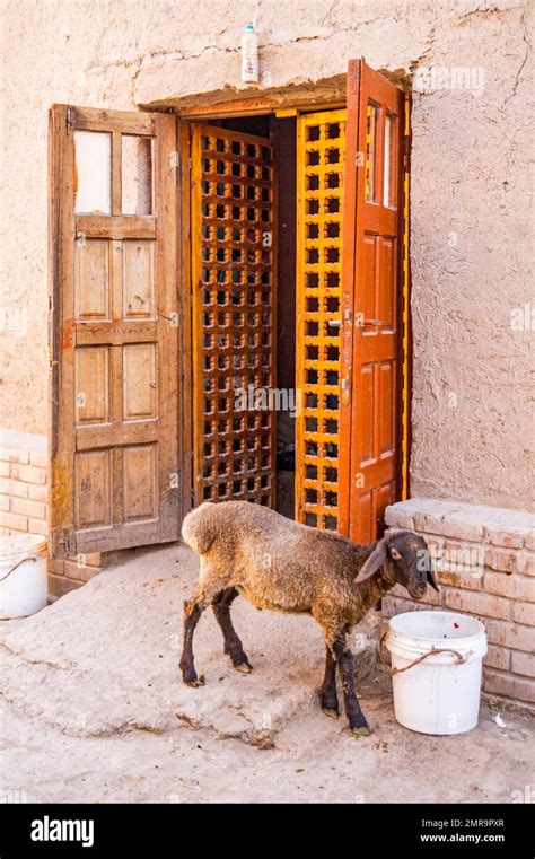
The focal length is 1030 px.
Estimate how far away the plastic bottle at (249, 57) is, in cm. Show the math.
Endpoints: (249, 24), (250, 84)
True size: about 36.7 cm
Apparent size = sqrt((250 - 249)^2 + (84 - 24)^2) = 60 px
Depth = focal length * true size / apparent size = 1030 * 36.7 / 60 = 630.0 cm
